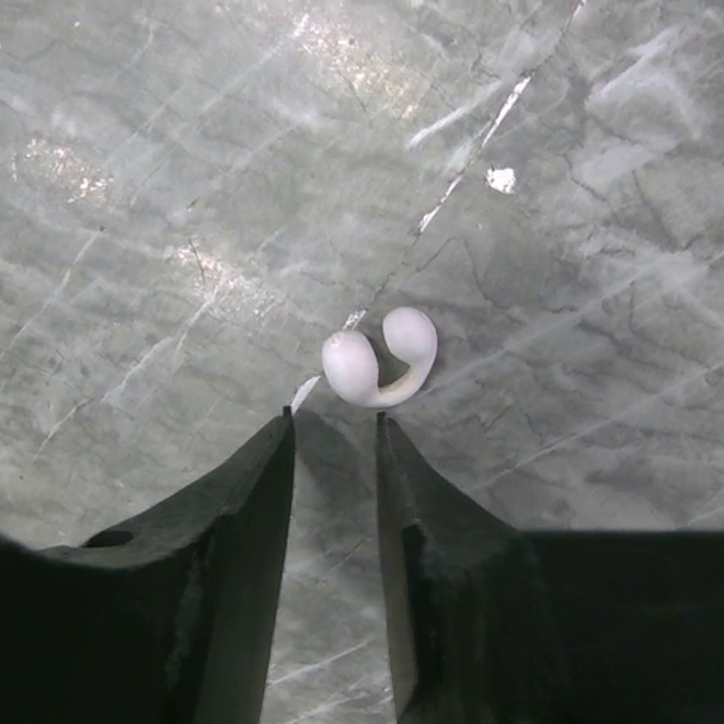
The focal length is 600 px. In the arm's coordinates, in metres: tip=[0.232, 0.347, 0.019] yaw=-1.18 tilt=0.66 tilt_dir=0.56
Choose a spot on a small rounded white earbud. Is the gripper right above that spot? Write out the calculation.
Small rounded white earbud: pixel (350, 365)
Where the gripper would land: (335, 424)
Offset right in the image: about 0.004 m
Offset up in the image: about 0.018 m
Image right, in the arm's axes = (cos(yaw), sin(yaw)) = (cos(-1.18), sin(-1.18)) = (0.381, -0.925)
Image up, in the arm's axes = (-sin(yaw), cos(yaw)) = (0.925, 0.381)
Move = offset right * image right + offset up * image up = 0.004 * (0.381, -0.925) + 0.018 * (0.925, 0.381) = (0.018, 0.003) m
New position = tip + move = (0.232, 0.347) + (0.018, 0.003) = (0.250, 0.350) m
Length of the move = sqrt(0.018^2 + 0.003^2) = 0.018 m
Lined up (within 0.02 m)? 0.018 < 0.02, so yes
